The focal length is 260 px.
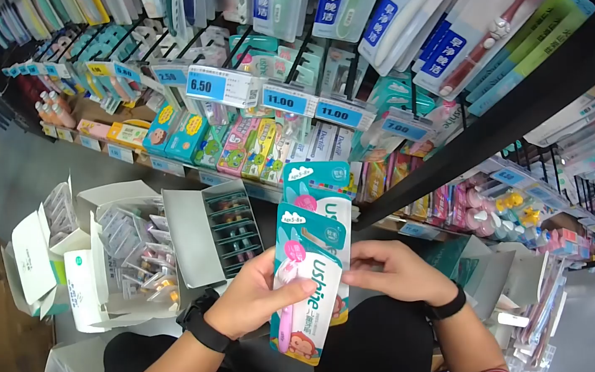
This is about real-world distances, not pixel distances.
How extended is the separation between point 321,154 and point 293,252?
0.341 m

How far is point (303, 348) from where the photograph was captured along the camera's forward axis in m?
0.287

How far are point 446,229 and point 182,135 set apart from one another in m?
0.682

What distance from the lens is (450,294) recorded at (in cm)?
25.5

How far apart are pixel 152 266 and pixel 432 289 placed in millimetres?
502

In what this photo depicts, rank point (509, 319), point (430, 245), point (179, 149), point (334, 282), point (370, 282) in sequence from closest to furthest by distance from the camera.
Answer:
point (334, 282), point (370, 282), point (509, 319), point (179, 149), point (430, 245)

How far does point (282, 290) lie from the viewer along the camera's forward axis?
23.9cm

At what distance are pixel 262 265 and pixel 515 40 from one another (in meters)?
0.386

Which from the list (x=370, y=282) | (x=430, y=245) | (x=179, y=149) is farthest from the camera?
(x=430, y=245)

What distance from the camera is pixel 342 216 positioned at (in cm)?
28.8

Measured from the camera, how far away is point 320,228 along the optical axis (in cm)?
23.0

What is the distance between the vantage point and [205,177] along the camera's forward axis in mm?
566

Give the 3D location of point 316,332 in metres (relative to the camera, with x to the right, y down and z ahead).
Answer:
(0.018, 0.173, 0.269)

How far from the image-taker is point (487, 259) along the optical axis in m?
0.451

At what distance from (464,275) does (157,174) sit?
33.96 inches

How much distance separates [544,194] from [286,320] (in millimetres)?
454

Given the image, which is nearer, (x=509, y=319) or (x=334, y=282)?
(x=334, y=282)

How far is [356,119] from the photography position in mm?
290

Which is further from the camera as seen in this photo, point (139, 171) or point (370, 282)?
point (139, 171)

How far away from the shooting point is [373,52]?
0.255 meters

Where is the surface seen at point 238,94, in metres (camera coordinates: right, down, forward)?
(-0.068, -0.103, 0.275)

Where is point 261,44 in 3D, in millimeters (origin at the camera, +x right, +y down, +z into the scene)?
(-58, -209, 339)

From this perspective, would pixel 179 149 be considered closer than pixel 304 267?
No
